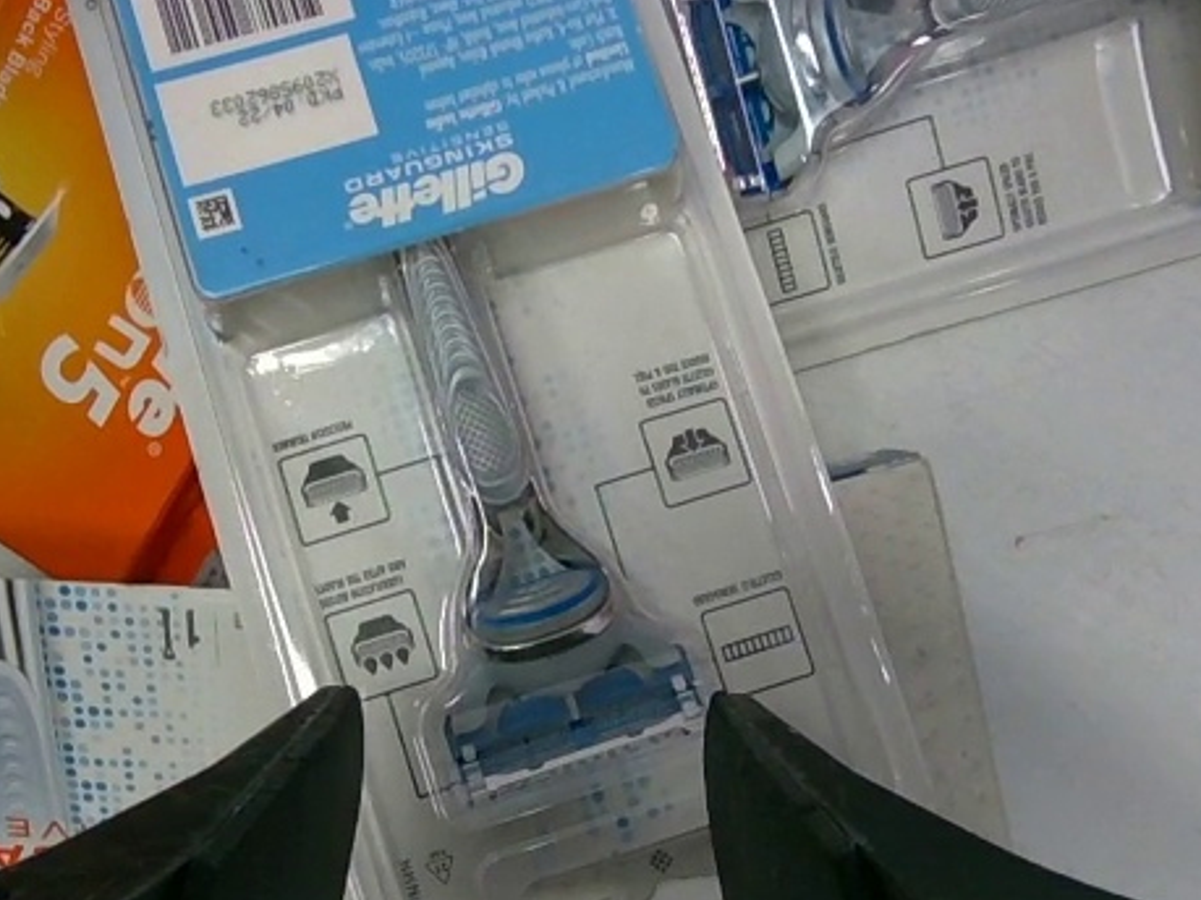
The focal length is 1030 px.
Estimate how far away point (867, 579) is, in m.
0.18
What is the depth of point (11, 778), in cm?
19.5
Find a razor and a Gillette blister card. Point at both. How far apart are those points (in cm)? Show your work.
Razor: at (576, 681), depth ≈ 16.6 cm
Gillette blister card: at (357, 100), depth ≈ 16.0 cm
Difference in the image plane ≈ 9.8 cm
Depth difference = 16.6 − 16.0 = 0.6 cm
Straight-line distance = √(difference in the image plane² + depth difference²) = √(9.8² + 0.6²) = 9.8 cm
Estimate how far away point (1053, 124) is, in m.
0.20
